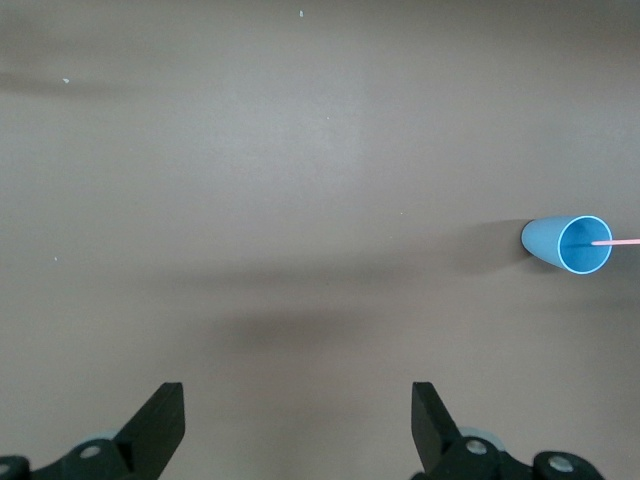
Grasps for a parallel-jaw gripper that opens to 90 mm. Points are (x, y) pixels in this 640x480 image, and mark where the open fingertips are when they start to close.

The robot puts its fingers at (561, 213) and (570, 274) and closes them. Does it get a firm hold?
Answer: Yes

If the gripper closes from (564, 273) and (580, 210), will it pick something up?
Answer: Yes

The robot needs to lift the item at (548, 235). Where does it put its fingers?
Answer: [[562, 272], [581, 210]]

